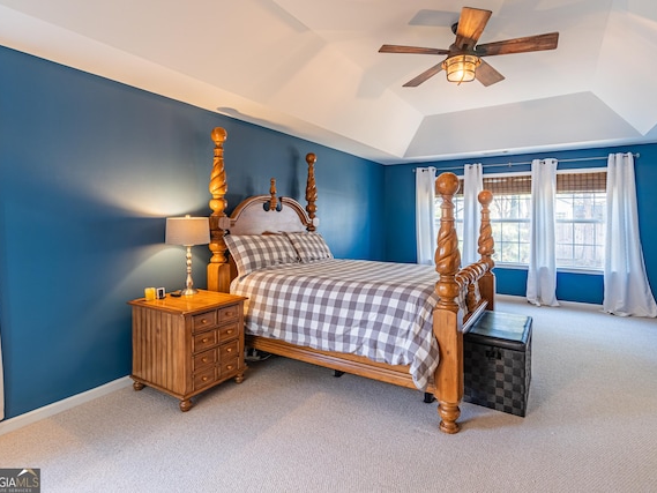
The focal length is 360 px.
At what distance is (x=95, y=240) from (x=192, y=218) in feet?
2.22

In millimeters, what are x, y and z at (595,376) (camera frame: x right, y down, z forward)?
(2179, 1063, 2907)

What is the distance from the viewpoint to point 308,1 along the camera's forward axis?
97.1 inches

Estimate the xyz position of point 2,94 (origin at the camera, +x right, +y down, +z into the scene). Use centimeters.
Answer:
(-194, -91, 220)

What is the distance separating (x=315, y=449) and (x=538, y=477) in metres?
1.14

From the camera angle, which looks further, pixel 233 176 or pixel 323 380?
pixel 233 176

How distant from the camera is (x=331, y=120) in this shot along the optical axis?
4101mm

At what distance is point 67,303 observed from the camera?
2516 millimetres

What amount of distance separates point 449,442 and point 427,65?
10.7 feet

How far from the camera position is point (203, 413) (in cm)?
242

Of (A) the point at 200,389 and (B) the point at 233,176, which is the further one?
(B) the point at 233,176

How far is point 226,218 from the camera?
10.9 feet

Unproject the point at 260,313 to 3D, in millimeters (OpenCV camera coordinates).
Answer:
(-553, 545, 2966)

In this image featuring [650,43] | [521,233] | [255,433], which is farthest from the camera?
[521,233]

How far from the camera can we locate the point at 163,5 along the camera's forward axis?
7.18 feet

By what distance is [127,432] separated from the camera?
2211 millimetres

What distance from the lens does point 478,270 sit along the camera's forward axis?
3.05 meters

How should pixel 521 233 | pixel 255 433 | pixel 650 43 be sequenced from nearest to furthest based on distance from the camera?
pixel 255 433, pixel 650 43, pixel 521 233

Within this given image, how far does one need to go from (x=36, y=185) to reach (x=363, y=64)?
2862 millimetres

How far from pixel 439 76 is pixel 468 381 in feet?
9.93

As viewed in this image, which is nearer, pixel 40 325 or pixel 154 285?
pixel 40 325

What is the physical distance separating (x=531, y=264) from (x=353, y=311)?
3.98 m

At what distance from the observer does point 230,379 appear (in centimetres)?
290
